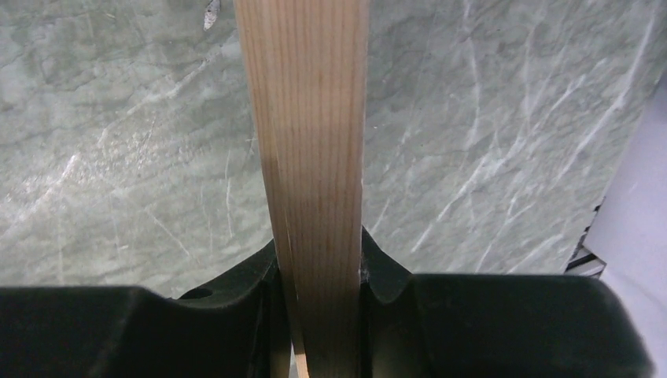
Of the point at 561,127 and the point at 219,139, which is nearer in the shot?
the point at 219,139

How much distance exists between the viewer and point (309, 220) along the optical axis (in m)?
0.076

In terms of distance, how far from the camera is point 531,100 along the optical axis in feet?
0.664

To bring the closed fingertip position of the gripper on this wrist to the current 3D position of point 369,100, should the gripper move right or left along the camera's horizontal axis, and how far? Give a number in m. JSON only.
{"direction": "right", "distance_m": 0.020}

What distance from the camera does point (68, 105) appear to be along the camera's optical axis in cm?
12.0

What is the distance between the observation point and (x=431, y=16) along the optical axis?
15.1 centimetres

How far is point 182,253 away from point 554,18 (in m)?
0.227

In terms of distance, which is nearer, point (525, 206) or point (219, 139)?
point (219, 139)

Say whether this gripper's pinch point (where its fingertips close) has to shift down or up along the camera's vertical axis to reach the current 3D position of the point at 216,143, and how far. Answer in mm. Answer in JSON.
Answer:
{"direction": "up", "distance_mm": 38}

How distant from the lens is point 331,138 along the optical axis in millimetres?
65

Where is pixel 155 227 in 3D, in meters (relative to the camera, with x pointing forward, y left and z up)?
(0.159, 0.086, -0.019)

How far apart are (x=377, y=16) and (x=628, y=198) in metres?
0.337

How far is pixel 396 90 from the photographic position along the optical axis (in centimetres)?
16.5

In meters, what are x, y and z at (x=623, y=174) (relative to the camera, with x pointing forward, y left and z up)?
(0.328, -0.276, 0.013)

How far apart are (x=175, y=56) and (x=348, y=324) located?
0.110m

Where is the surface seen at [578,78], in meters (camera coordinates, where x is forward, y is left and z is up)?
(0.207, -0.147, 0.067)

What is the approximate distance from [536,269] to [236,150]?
1.034 feet

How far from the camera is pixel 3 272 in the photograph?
0.145 metres

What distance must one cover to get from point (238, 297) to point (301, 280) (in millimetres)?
20

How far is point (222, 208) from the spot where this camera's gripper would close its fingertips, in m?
0.055

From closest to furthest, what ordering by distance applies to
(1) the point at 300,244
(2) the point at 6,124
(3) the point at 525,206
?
(1) the point at 300,244
(2) the point at 6,124
(3) the point at 525,206

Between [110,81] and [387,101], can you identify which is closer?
[110,81]

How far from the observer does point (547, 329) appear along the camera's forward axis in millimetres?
31

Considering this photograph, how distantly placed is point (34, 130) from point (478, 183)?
0.229m

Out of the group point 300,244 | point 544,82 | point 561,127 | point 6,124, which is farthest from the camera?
point 561,127

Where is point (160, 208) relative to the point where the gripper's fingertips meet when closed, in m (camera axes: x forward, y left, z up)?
(0.005, 0.076, 0.009)

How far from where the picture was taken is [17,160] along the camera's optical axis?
0.124m
